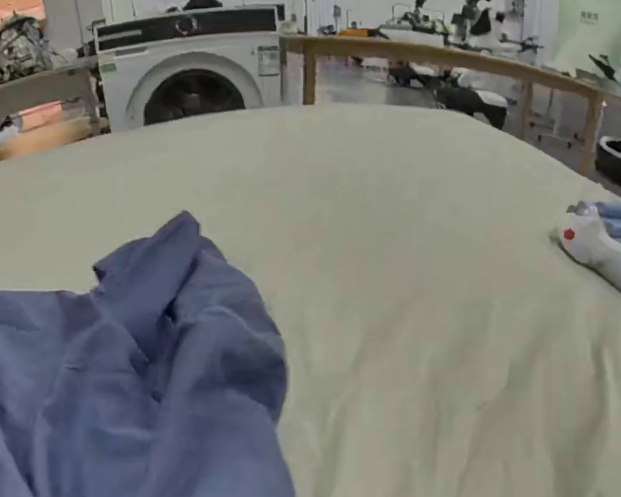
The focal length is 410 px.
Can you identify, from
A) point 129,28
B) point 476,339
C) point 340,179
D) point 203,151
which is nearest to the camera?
point 476,339

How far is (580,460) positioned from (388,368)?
0.130 metres

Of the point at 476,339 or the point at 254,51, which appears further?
the point at 254,51

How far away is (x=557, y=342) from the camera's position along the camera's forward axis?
0.857ft

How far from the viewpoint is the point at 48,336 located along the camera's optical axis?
0.217 meters

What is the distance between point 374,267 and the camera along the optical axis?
0.327m

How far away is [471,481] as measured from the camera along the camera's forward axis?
0.169 m

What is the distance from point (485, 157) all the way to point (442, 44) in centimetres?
130.6

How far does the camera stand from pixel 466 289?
0.309 m

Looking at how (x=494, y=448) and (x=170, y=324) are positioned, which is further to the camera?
(x=170, y=324)

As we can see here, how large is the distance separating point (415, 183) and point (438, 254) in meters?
0.175

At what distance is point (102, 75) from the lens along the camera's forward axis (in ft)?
3.745

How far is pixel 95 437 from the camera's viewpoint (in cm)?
15.9

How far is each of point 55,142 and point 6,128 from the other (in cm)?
255.6

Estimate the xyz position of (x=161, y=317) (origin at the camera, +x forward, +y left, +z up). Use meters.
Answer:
(0.225, 0.088, -0.039)

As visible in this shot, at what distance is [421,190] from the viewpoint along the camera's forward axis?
1.598 feet

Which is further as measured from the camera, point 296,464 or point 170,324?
point 170,324

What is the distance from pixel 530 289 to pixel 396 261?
11.9 centimetres

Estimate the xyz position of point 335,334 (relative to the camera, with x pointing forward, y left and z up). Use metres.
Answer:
(0.257, -0.017, -0.054)

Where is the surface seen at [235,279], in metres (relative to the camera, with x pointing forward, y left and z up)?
(0.249, 0.046, -0.019)

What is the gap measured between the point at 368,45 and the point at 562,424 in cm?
141.3

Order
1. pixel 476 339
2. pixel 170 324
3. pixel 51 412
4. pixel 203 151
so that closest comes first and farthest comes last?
pixel 51 412
pixel 170 324
pixel 476 339
pixel 203 151

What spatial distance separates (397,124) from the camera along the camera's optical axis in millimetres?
808
